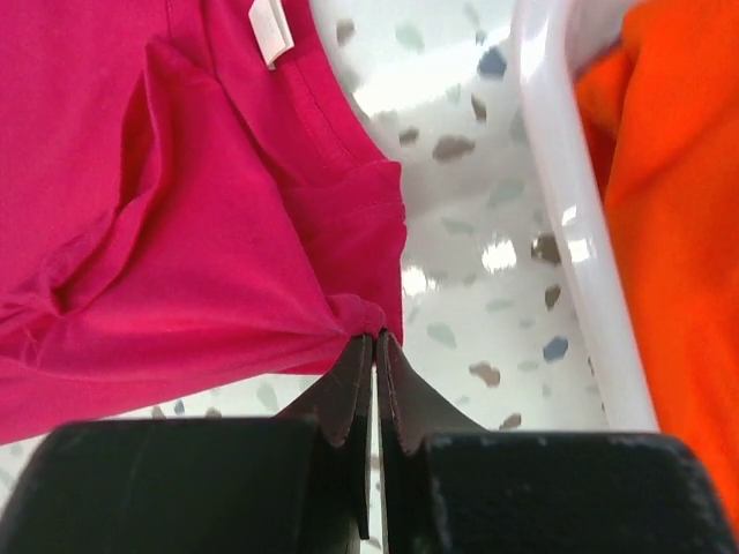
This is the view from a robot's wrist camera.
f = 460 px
(1) Does point [251, 174] or point [530, 324] sit farther from the camera?
Solution: point [530, 324]
(2) Please tell me the depth of point [186, 111] as seen from the camera. Measure in cm.
Solution: 21.5 cm
(3) Depth of point [178, 360] from the viewer? Measure in cm.
Solution: 21.0 cm
(4) How far away from the viewer does point [591, 334] sit? Measure in cm.
Solution: 14.4 cm
(5) Depth reading at point [271, 211]? Measure in cm.
Solution: 20.1 cm
(6) In this picture, how far from the camera is point [271, 269]? Measure in cm.
Solution: 19.6 cm
(7) What is the Euclidean distance between point [178, 360] and point [591, 334]? Measure in cm.
Solution: 17.5 cm
